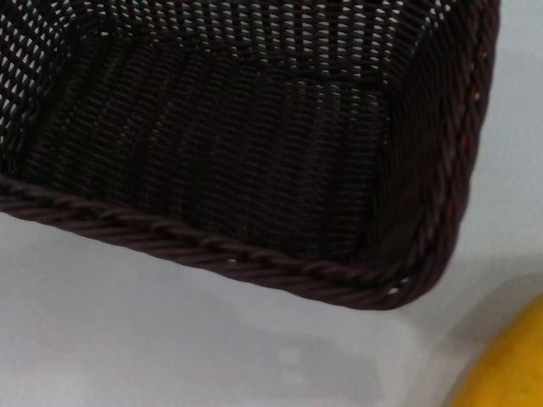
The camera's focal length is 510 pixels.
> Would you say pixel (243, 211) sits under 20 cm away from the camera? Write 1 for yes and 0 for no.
0
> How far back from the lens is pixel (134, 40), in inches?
Roughly 15 in from the viewpoint.
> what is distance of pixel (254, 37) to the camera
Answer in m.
Depth: 0.36 m.
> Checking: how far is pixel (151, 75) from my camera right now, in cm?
Roughly 38 cm.
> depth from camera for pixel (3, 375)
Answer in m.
Roughly 0.32 m.
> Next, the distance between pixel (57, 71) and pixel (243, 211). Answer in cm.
Just about 18 cm.
